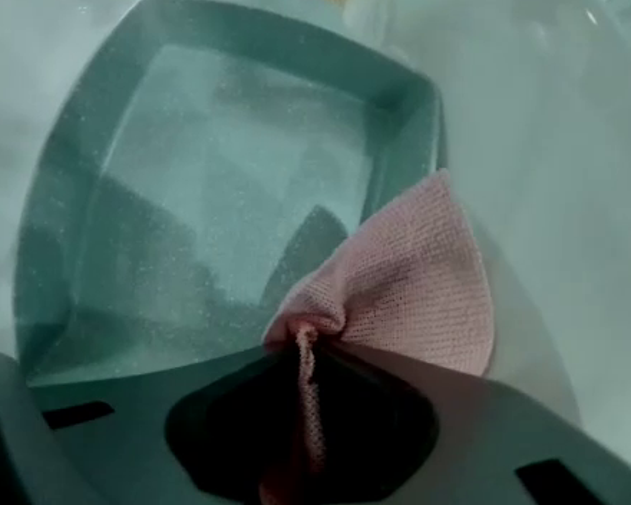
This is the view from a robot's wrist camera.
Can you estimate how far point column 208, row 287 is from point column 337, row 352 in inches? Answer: Roughly 2.8 inches in a straight line.
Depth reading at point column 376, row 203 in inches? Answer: Close to 4.6 inches.
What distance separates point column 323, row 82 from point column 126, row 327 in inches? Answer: ~7.0 inches
